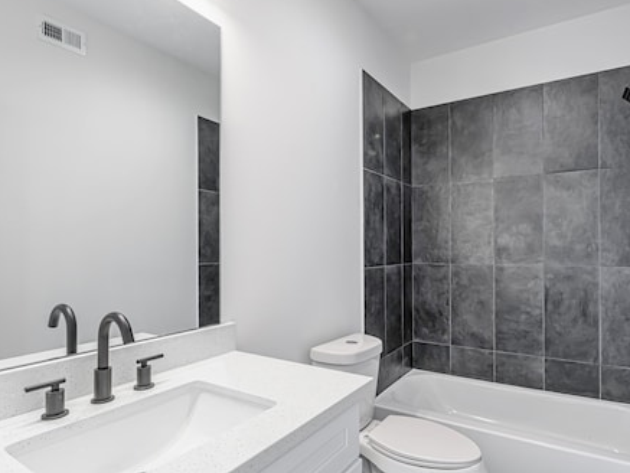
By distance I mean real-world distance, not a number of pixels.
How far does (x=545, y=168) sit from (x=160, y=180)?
2178mm

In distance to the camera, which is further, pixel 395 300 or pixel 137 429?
pixel 395 300

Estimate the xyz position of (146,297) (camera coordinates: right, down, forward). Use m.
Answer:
(-0.50, 0.18, 1.19)

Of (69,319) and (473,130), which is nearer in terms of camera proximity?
(69,319)

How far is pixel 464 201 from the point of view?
2.56 meters

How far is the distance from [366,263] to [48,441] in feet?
5.37

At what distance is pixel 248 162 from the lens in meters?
1.48

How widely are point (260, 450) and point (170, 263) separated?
2.41 feet

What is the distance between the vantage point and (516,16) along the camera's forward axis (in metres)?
2.23

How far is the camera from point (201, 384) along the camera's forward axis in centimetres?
109

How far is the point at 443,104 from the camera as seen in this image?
8.77 feet

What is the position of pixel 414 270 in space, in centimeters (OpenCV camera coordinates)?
(73, 25, 277)

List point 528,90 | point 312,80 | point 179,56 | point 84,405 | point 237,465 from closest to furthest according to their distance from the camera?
point 237,465 → point 84,405 → point 179,56 → point 312,80 → point 528,90

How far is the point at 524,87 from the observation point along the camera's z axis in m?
2.37

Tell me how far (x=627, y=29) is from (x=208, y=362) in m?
2.76

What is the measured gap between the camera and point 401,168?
2.64 metres

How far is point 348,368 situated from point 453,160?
1655mm

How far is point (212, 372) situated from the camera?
1.17m

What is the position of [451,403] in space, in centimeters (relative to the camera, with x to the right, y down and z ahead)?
(91, 110, 247)

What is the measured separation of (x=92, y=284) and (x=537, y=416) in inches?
95.0

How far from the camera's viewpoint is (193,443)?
1.01 m

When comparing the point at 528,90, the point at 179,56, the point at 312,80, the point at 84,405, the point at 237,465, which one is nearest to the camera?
the point at 237,465

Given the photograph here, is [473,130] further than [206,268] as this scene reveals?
Yes
